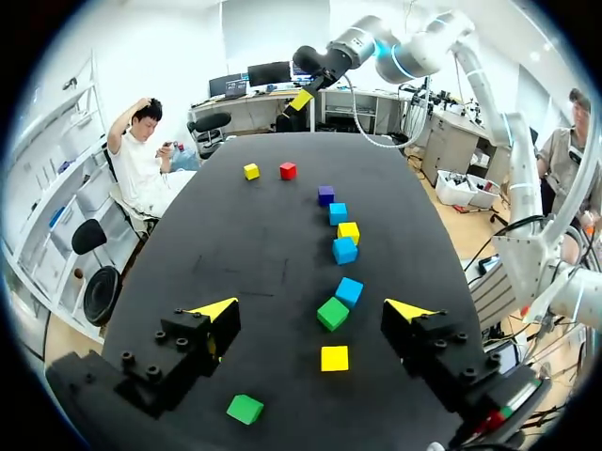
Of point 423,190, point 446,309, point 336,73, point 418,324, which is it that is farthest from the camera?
point 423,190

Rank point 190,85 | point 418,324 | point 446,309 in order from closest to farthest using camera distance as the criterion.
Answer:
point 418,324
point 446,309
point 190,85

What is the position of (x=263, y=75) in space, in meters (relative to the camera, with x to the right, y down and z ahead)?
(-0.661, -2.205, 2.139)

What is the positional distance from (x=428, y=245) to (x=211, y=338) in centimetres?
38.0

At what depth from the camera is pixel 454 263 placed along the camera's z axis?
301mm

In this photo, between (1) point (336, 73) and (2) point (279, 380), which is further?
(1) point (336, 73)

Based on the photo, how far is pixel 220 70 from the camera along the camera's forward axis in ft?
7.355

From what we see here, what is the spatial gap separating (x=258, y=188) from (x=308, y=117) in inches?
87.98

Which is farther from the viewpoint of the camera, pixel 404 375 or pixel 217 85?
pixel 217 85

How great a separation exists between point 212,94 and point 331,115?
196.2 centimetres

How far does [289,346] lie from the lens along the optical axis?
0.227 metres

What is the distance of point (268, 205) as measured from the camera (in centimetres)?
42.1

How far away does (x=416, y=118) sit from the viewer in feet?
6.253

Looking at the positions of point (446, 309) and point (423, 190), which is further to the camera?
point (423, 190)

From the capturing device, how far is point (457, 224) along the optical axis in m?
1.432

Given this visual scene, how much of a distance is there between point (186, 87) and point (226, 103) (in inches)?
28.75

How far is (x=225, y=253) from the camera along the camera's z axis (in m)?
0.334

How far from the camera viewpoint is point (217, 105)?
203.4 centimetres

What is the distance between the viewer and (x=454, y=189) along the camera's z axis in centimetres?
145.6

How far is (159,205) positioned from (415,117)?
2735 mm

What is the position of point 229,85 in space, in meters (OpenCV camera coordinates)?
(-1.099, -1.990, 2.015)

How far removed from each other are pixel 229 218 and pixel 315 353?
31.2cm

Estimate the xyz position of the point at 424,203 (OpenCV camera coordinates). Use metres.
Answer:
(0.277, -0.064, 0.420)
